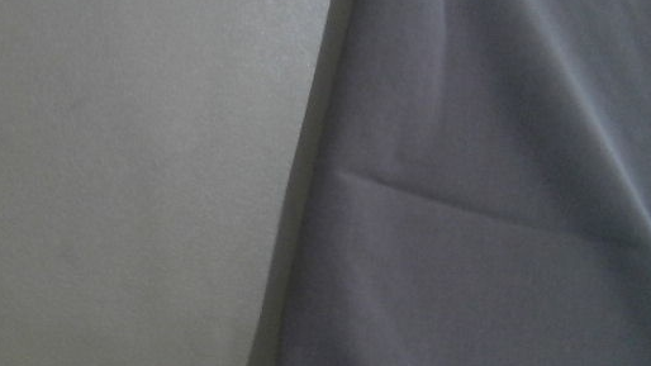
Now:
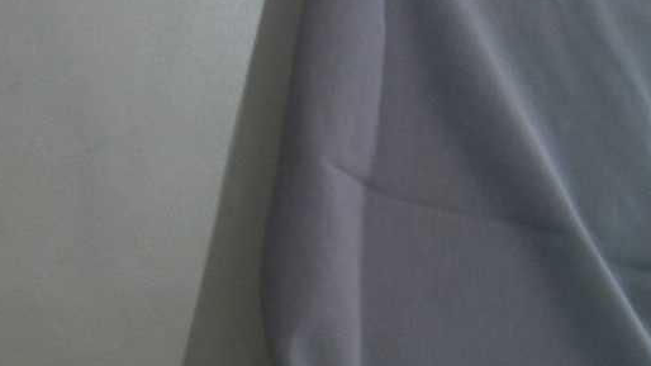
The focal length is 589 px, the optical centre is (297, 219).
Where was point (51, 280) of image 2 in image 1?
[117, 305]
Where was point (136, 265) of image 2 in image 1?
[203, 287]
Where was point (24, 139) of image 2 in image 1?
[90, 158]
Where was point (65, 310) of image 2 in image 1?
[131, 336]
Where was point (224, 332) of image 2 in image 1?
[293, 357]
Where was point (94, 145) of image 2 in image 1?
[160, 162]
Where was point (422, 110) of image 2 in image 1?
[493, 121]
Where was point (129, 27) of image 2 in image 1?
[195, 38]
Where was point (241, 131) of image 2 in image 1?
[308, 145]
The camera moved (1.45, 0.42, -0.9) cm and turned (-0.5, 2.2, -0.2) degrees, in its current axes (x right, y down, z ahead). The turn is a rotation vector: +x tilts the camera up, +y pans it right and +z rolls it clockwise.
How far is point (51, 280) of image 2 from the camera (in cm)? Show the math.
Same point in image 1: (117, 305)
Lens distortion: small
Corrected for the turn = (117, 305) rotated by (0.5, -2.2, 0.2) degrees = (92, 300)
Shift in x = 92 - 51 = 41 px
Pixels from centre = 92 - 297 = -205 px
Depth = (focal length · move right - pixels from centre · move ahead) / shift = (589 · 1.45 - (-205) · (-0.9)) / 41 = (854.05 - 184.5) / 41 = 669.55 / 41 = 16.3 cm
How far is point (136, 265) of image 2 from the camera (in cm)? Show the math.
Same point in image 1: (203, 287)
Lens distortion: small
Corrected for the turn = (203, 287) rotated by (0.5, -2.2, 0.2) degrees = (180, 282)
Shift in x = 180 - 136 = 44 px
Pixels from centre = 180 - 297 = -117 px
Depth = (focal length · move right - pixels from centre · move ahead) / shift = (589 · 1.45 - (-117) · (-0.9)) / 44 = (854.05 - 105.3) / 44 = 748.75 / 44 = 17.0 cm
